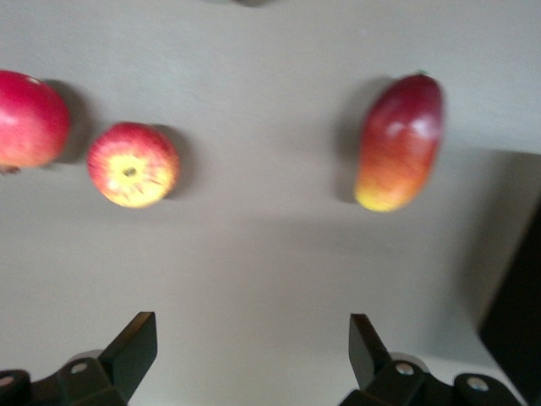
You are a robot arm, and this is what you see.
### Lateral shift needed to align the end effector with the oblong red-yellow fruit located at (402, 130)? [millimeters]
I'd say 115 mm to the right.

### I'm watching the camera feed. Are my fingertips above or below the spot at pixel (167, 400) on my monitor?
In the 2D image, the fingertips are above the spot at pixel (167, 400).

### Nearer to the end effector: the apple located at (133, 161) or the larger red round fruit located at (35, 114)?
Closer one's the apple.

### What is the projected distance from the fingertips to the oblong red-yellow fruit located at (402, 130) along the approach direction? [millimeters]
110 mm along the approach axis.

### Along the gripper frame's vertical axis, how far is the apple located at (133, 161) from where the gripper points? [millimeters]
Shift 90 mm up.

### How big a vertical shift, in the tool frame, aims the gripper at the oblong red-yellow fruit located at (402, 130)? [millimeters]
Just 114 mm up.

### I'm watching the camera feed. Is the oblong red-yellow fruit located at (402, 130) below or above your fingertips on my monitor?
In the image, the oblong red-yellow fruit located at (402, 130) is above the fingertips.

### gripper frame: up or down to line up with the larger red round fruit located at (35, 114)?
Move the gripper up.

